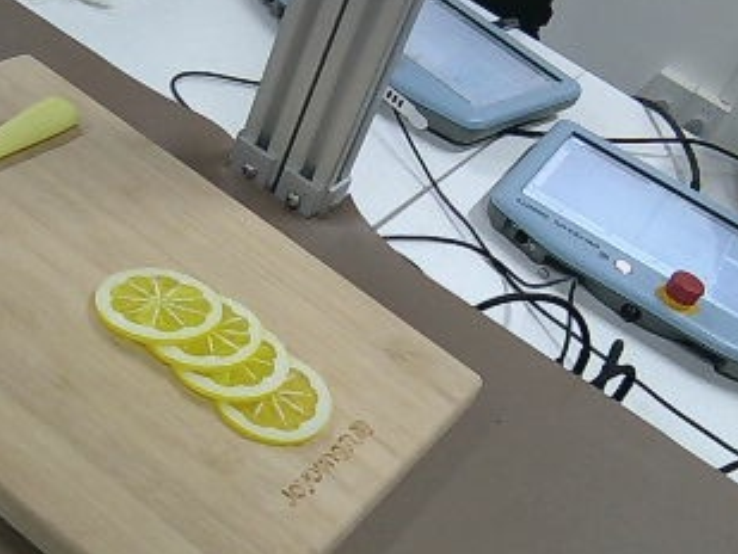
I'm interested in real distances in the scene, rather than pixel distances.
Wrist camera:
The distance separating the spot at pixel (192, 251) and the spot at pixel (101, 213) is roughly 5.0 centimeters.
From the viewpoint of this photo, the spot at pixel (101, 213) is 56.3 centimeters away.
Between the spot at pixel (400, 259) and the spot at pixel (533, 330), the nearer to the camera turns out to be the spot at pixel (400, 259).
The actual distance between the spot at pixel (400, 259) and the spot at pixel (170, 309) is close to 18.2 centimeters.
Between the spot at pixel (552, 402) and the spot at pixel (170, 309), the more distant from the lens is the spot at pixel (552, 402).
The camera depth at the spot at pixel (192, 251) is 56.6 centimeters.
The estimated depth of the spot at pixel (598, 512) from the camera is 55.5 centimeters.
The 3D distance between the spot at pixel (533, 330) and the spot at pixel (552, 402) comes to 22.6 centimeters.
